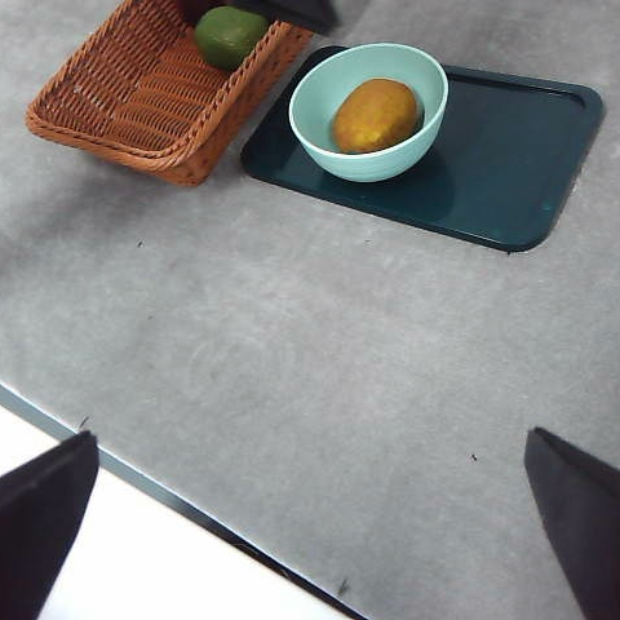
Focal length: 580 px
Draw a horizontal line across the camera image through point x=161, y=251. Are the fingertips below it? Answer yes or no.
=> yes
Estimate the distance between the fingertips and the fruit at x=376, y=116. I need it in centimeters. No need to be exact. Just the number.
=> 37
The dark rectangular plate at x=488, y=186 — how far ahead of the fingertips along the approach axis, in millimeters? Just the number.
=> 340
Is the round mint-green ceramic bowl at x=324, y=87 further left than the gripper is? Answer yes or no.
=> no
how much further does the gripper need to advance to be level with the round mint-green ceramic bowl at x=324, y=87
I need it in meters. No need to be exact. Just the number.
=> 0.40
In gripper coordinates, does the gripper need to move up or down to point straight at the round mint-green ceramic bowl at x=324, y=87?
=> up
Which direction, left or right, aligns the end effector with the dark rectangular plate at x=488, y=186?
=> right
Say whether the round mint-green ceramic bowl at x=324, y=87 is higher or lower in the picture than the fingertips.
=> higher
